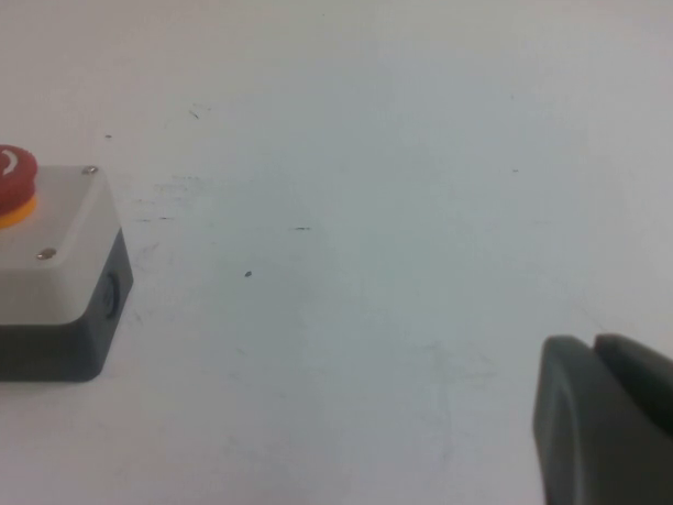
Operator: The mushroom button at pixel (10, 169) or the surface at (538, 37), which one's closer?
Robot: the mushroom button at pixel (10, 169)
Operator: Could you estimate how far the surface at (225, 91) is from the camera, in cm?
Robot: 49.5 cm
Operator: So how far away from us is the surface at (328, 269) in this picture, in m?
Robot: 0.339 m
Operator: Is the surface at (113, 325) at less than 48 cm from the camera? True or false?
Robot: true
